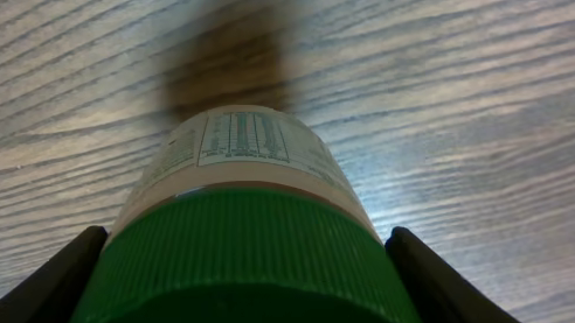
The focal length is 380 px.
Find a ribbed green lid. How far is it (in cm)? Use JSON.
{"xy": [240, 255], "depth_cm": 5.8}
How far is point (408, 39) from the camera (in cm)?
15.1
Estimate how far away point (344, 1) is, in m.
0.147
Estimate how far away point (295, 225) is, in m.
0.065
